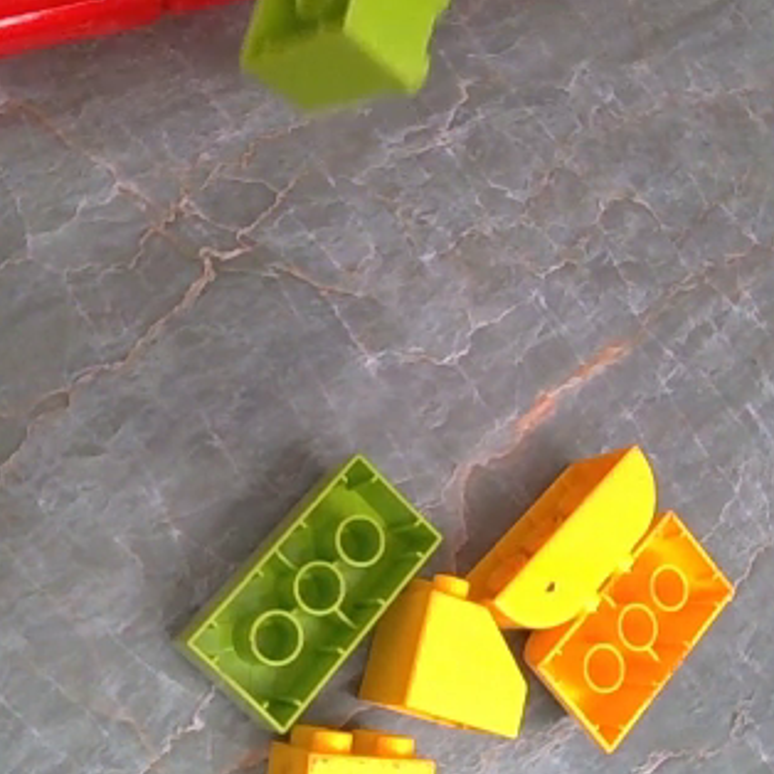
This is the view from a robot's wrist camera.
For the loose lime brick at pixel <309, 595> to have a smaller x coordinate than the orange flat brick at pixel <629, 629>, which way must the x-axis increase across the image: left or right?
1) left
2) right
Answer:
2
To set a cup down right next to the orange flat brick at pixel <629, 629>, which side of the image should it go on, right or left?
1) left
2) right
Answer:
2
After turning the image a quarter turn counterclockwise, would the orange wedge sit above or below the loose lime brick at pixel <309, 595>?
1) below
2) above
Answer:
2
